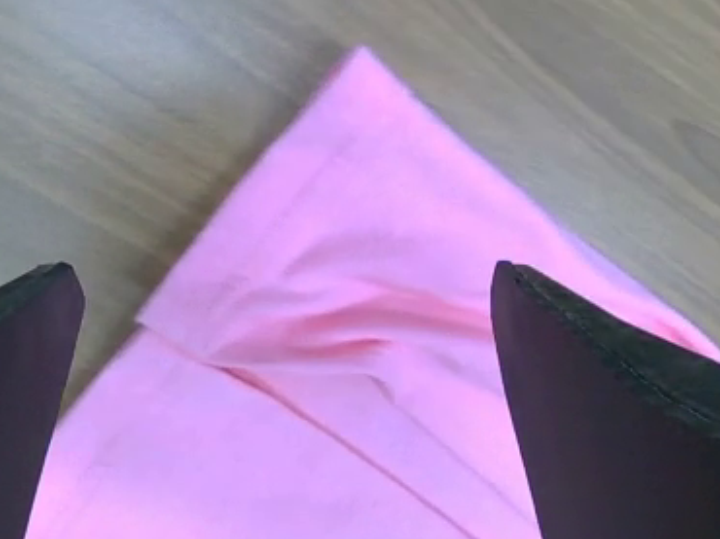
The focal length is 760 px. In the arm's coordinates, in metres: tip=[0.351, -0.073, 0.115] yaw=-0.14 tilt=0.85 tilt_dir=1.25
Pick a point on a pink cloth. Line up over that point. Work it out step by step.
Pink cloth: pixel (290, 477)
Going straight down, the gripper lands at: (237, 232)
Error right in the picture ≈ 0.017 m
Error up in the picture ≈ -0.085 m
Picture right, in the arm's axes = (cos(yaw), sin(yaw)) = (cos(-0.14), sin(-0.14)) = (0.990, -0.140)
Picture up, in the arm's axes = (-sin(yaw), cos(yaw)) = (0.140, 0.990)
Move = error right · picture right + error up · picture up = 0.017 · (0.990, -0.140) + (-0.085) · (0.140, 0.990) = (0.005, -0.087) m
New position = tip + move = (0.351, -0.073) + (0.005, -0.087) = (0.356, -0.160) m
Length of the move = √(0.005² + (-0.087)²) = 0.087 m
Lined up to begin with (within 0.02 m)? 0.087 ≥ 0.02, so no
